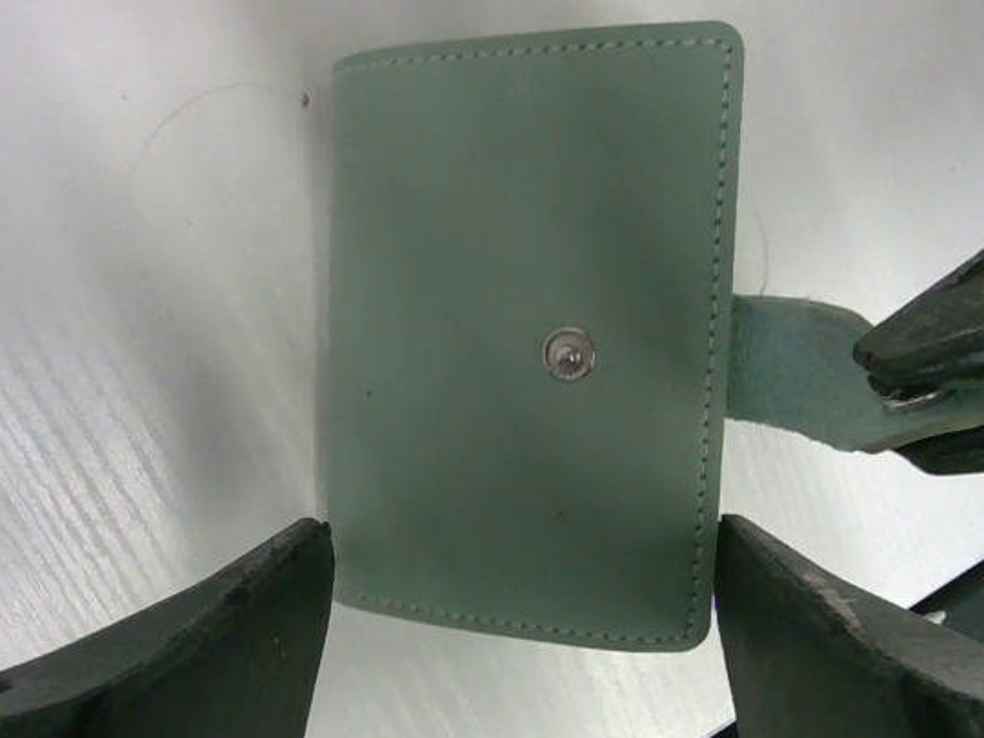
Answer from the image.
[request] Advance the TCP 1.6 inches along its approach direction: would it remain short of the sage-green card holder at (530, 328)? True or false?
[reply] False.
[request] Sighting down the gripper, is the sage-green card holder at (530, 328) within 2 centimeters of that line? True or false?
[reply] False.
